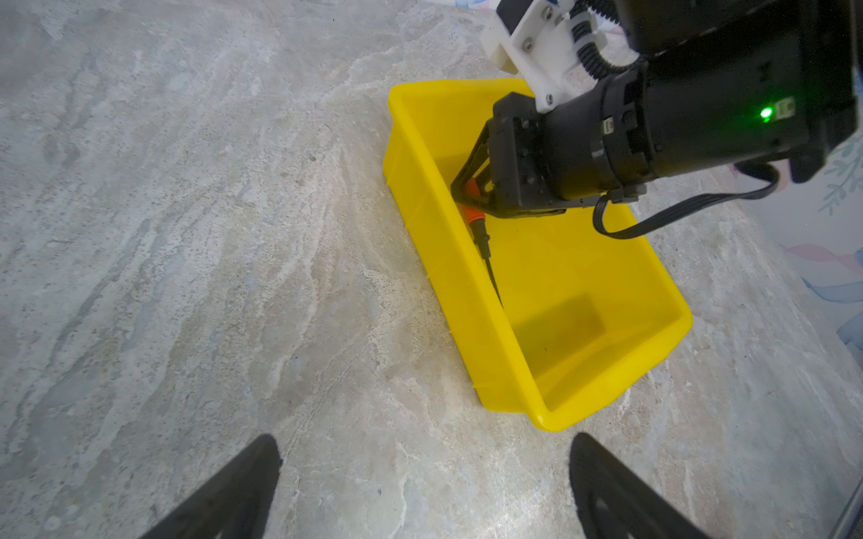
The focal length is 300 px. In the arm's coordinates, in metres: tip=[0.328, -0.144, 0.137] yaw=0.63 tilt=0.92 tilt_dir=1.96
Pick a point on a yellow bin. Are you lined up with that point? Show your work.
Yellow bin: pixel (594, 317)
Going straight down, the gripper lands at: (367, 433)
Offset right in the picture: about 0.211 m
Offset up in the picture: about 0.089 m
Picture right, in the arm's axes = (cos(yaw), sin(yaw)) = (cos(0.63), sin(0.63)) = (0.808, 0.589)
Picture up, in the arm's axes = (-sin(yaw), cos(yaw)) = (-0.589, 0.808)
Move = offset right * picture right + offset up * picture up = 0.211 * (0.808, 0.589) + 0.089 * (-0.589, 0.808) = (0.118, 0.196) m
Target = tip + move = (0.328, -0.144) + (0.118, 0.196) = (0.446, 0.052) m
Length of the move = sqrt(0.118^2 + 0.196^2) = 0.229 m
Lined up (within 0.02 m)? 0.229 >= 0.02, so no
